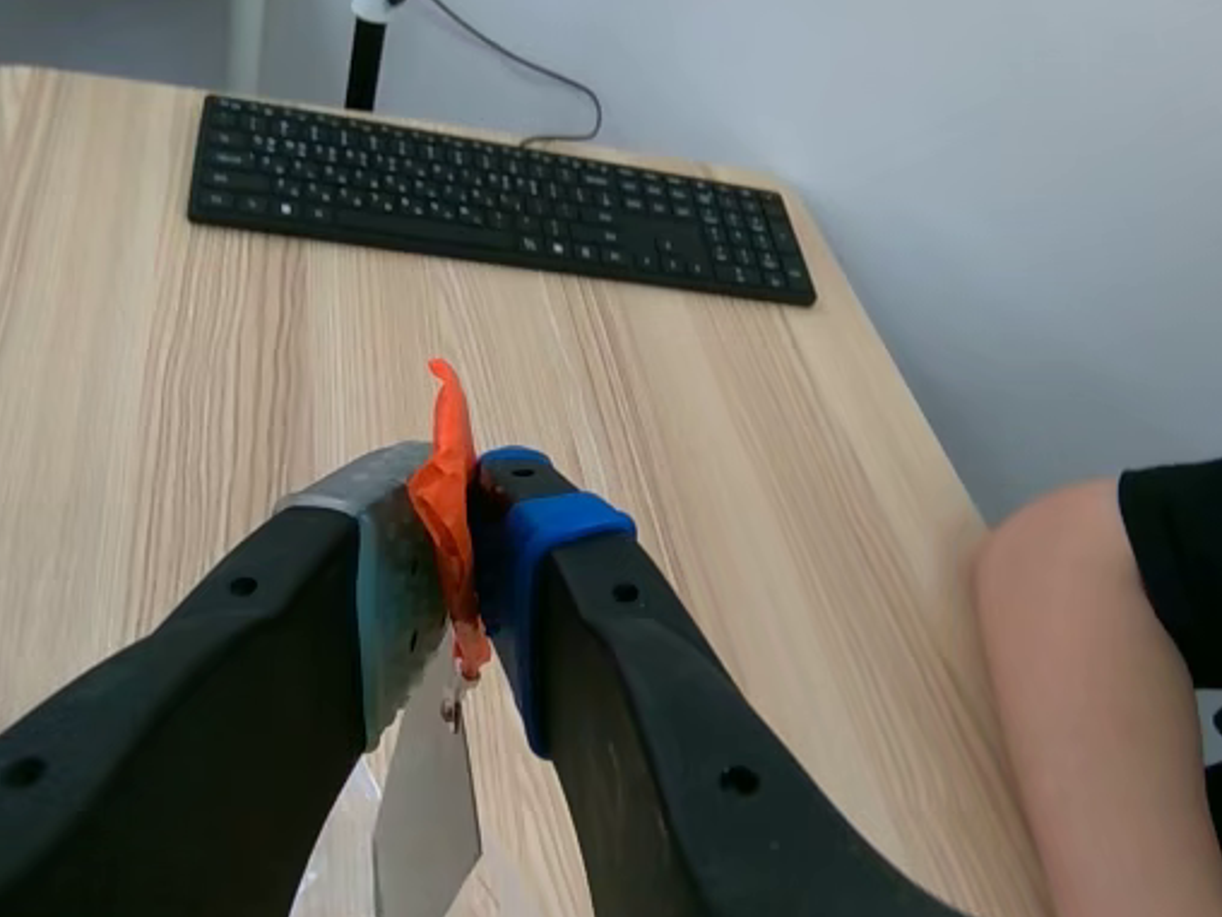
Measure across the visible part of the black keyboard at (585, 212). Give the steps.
Physical span ≈ 41.1 cm
Edges: (195, 157), (798, 243)
Span in pixels = √((798 − 195)² + (243 − 157)²) = 609 px
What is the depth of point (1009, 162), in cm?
67.0
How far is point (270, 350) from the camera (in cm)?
49.6
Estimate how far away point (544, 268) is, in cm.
60.2
